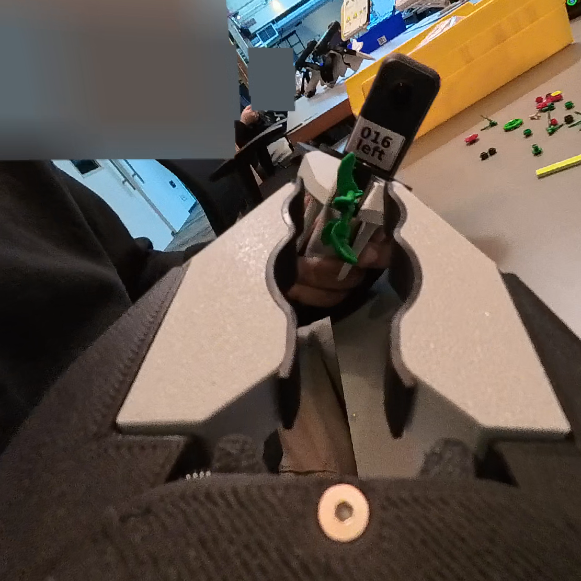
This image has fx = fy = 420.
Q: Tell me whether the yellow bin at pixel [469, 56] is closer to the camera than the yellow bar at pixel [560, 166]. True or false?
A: false
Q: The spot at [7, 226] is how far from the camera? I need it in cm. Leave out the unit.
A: 27.0
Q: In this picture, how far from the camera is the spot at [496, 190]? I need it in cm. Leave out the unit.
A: 30.4
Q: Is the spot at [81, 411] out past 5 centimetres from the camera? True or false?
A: true
